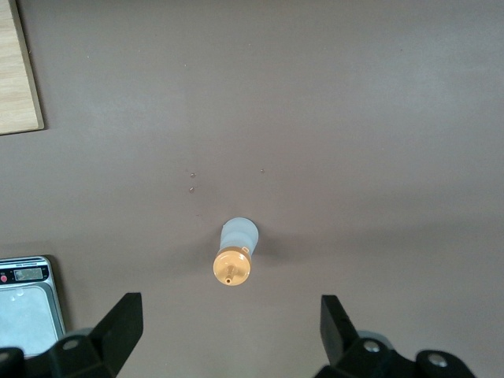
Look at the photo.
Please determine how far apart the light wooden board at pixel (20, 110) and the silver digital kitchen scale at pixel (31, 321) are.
approx. 0.403 m
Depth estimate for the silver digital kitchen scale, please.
approx. 0.589 m
